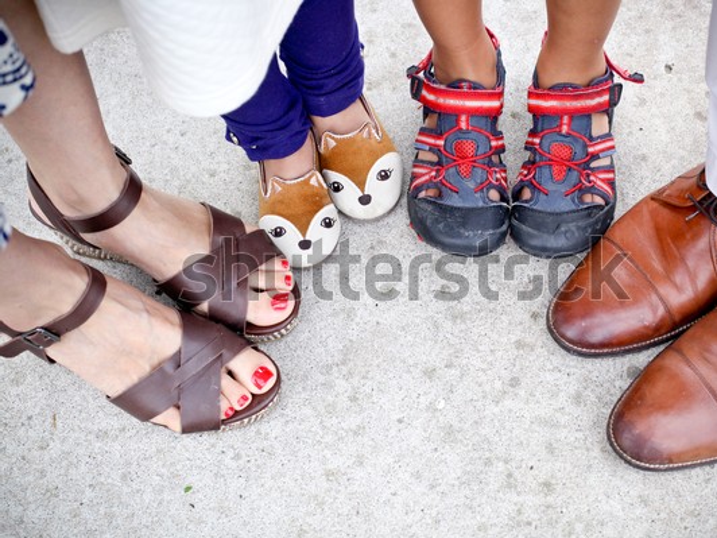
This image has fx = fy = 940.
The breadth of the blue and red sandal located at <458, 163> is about 76 millimetres.
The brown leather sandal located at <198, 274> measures 79 millimetres across.
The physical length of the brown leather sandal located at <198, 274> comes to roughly 238 millimetres.
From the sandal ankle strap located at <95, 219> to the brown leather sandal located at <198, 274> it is 92 millimetres.
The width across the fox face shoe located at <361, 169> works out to 67 millimetres.
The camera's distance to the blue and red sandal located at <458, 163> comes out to 777 millimetres.
